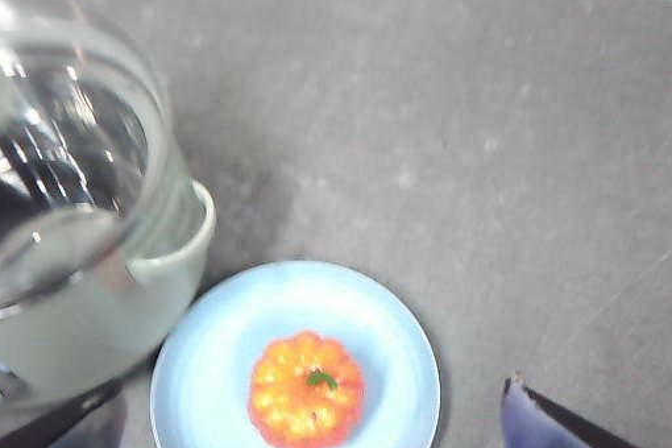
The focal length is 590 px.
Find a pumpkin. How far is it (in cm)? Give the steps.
Position in the image: (306, 394)
Opposite edges: (247, 410), (362, 376)
Apparent size = √((362 - 247)² + (410 - 376)²) = 120 px
Physical size ≈ 7.6 cm
Depth = focal length × physical size / apparent size = 590 × 7.6 / 120 = 37.4 cm
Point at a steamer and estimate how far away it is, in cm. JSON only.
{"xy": [81, 320], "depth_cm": 35.3}
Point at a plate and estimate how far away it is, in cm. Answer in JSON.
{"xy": [389, 361], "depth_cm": 43.6}
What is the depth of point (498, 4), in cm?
65.3
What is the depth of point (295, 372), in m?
0.38
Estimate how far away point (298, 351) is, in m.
0.39
